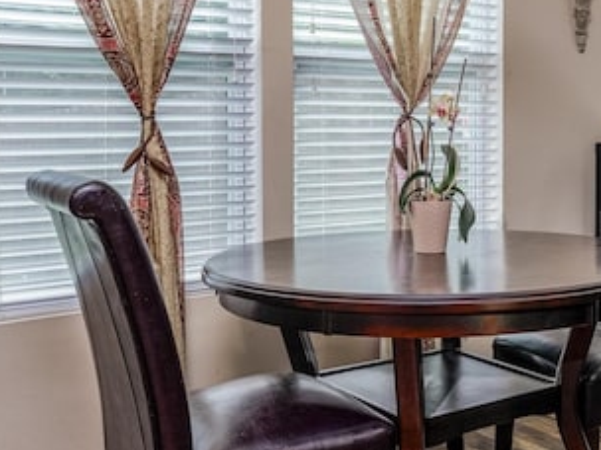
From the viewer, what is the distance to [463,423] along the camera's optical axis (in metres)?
2.16

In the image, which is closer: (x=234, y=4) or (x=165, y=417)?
(x=165, y=417)

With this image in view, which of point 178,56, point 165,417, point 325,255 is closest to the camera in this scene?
point 165,417

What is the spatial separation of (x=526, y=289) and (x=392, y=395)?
0.59m

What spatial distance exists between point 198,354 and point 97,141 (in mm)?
720

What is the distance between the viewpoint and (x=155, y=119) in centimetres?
270

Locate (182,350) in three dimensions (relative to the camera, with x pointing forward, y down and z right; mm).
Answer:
(2755, 367, -339)

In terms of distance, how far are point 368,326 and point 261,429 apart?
303 mm

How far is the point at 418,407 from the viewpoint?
2.04m

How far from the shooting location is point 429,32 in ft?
10.1

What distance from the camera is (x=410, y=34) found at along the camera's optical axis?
302 cm

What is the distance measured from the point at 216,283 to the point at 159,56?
33.4 inches

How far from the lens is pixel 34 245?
2638 millimetres

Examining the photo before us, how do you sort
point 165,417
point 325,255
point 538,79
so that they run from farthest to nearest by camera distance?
point 538,79 > point 325,255 > point 165,417

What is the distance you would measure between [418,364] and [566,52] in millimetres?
2032

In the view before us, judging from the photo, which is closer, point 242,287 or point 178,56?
point 242,287

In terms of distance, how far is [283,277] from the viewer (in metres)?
2.04

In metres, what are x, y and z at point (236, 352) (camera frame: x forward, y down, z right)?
(2.92, 0.40, -0.20)

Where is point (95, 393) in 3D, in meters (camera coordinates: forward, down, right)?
(2.70, 0.48, -0.57)

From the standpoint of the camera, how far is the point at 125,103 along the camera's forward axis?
2692 millimetres

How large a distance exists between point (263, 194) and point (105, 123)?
54cm

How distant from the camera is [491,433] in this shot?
3201 millimetres

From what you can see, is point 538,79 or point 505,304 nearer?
point 505,304
